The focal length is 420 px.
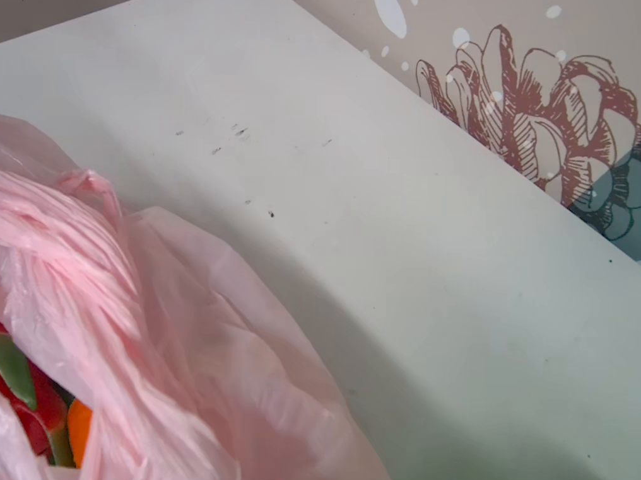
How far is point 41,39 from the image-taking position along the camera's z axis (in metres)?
0.422

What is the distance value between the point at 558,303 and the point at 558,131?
17.2 centimetres

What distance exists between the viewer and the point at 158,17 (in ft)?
1.611

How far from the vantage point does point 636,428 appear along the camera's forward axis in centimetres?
37.1

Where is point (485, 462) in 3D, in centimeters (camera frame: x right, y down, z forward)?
(11.2, 14.7, 31.8)

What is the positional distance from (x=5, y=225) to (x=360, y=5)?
529 mm

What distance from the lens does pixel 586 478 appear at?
1.101 feet

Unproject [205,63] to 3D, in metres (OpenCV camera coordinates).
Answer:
(-0.131, -0.184, 0.471)

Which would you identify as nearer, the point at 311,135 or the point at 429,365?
the point at 429,365

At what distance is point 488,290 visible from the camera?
1.331 feet

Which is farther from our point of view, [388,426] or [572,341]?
[572,341]

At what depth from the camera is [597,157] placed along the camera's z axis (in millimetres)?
478

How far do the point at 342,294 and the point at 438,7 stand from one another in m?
0.329

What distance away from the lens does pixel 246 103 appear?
0.452m

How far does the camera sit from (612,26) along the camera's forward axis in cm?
43.0

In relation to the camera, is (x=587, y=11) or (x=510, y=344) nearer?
(x=510, y=344)

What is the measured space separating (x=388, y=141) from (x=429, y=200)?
0.255 ft

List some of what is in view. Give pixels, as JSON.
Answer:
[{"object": "orange", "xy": [80, 429]}]
